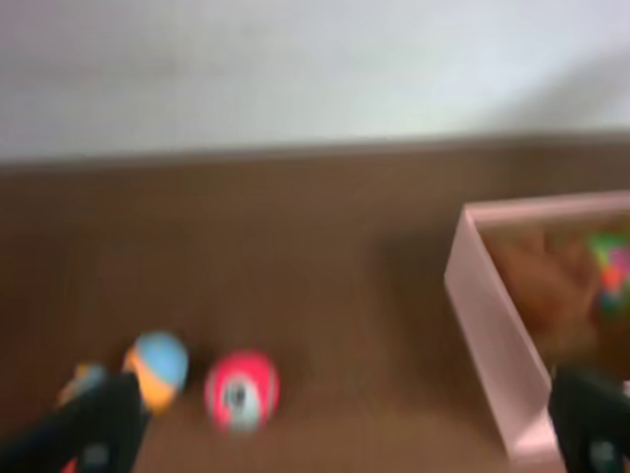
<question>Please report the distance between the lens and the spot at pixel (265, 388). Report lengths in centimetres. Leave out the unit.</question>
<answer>33.1</answer>
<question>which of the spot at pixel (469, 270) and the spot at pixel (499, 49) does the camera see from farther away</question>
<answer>spot at pixel (499, 49)</answer>
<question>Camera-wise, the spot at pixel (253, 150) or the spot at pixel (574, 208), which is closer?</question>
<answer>spot at pixel (574, 208)</answer>
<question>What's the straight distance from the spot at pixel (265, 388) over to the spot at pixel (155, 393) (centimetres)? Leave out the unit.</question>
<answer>9.6</answer>
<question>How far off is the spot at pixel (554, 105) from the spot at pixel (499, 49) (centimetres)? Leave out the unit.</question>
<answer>14.3</answer>
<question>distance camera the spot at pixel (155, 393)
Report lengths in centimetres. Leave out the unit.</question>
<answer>35.7</answer>
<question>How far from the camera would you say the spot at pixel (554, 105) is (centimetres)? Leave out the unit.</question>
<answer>63.3</answer>
